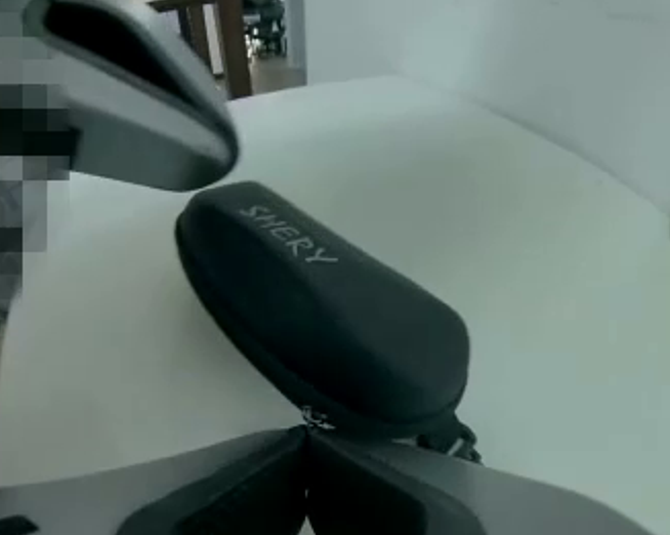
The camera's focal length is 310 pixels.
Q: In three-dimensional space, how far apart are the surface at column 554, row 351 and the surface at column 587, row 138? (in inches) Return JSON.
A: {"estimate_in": 12.8}
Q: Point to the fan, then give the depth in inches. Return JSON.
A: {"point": null, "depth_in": null}
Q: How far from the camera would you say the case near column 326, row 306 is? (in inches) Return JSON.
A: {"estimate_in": 4.8}
